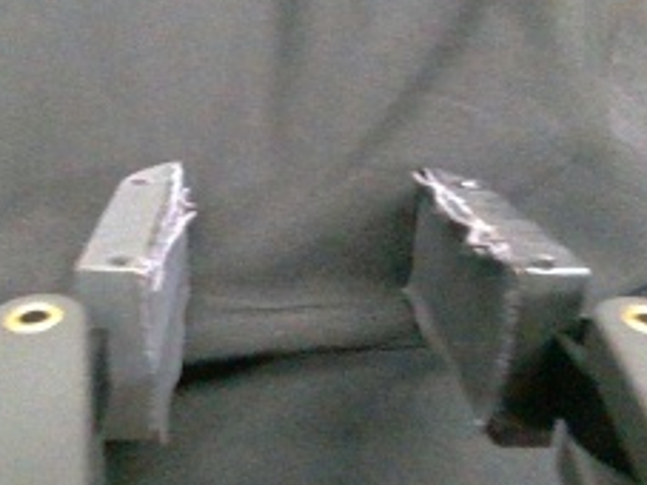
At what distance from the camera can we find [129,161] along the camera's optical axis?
0.120 metres

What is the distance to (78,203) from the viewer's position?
0.374 ft

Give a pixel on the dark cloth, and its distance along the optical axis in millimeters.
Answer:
(203, 52), 131 millimeters

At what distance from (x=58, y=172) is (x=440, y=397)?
0.086 m

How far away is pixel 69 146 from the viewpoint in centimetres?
11.5

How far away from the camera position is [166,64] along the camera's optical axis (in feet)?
0.417

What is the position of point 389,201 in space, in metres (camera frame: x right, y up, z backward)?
(0.013, 0.009, -0.132)

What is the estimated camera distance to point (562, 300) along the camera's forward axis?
0.259 feet

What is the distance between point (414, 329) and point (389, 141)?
41 millimetres

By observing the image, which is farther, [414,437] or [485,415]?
[414,437]

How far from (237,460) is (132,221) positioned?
5.2 centimetres

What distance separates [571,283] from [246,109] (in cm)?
7.7

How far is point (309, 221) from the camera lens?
128 mm

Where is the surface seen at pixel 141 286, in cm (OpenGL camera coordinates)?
(-2.2, -0.5, -7.2)

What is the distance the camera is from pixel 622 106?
168 millimetres

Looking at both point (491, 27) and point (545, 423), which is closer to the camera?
point (545, 423)

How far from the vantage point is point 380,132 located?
0.139m

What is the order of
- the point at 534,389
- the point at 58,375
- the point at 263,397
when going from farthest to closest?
1. the point at 263,397
2. the point at 534,389
3. the point at 58,375
